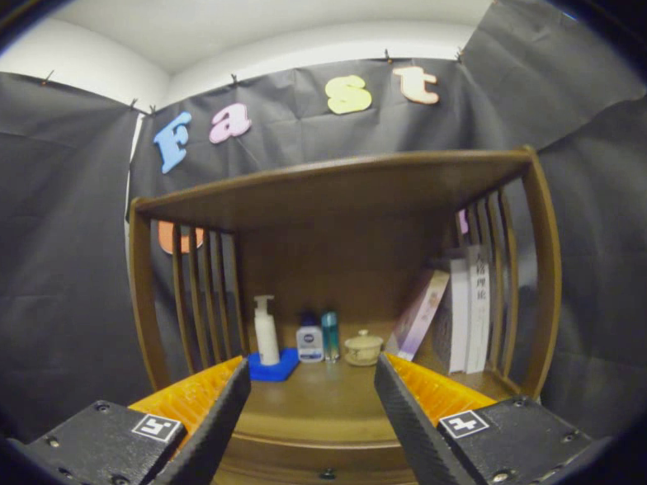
Q: How far is the counter near (314, 402) from where the picture was taken?
(a) 0.22 meters
(b) 0.37 meters
A: (b) 0.37 meters
Q: From the camera, how far is pixel (149, 342)?
(a) 0.30 meters
(b) 0.42 meters
(c) 0.60 meters
(d) 0.22 meters
A: (a) 0.30 meters
Q: Checking: how far is pixel (503, 388) from the counter near (314, 402)?
(a) 0.07 meters
(b) 0.32 meters
(c) 0.15 meters
(d) 0.03 meters
A: (b) 0.32 meters
Q: Tell me the distance from the viewpoint to pixel (263, 395).
(a) 0.83 meters
(b) 0.19 meters
(c) 0.39 meters
(d) 0.09 meters
A: (c) 0.39 meters
Q: Depth reading at pixel (389, 103)?
(a) 0.90 meters
(b) 0.46 meters
(c) 0.24 meters
A: (a) 0.90 meters
Q: please estimate depth for pixel (231, 237)
(a) 0.62 meters
(b) 0.35 meters
(c) 0.20 meters
A: (a) 0.62 meters
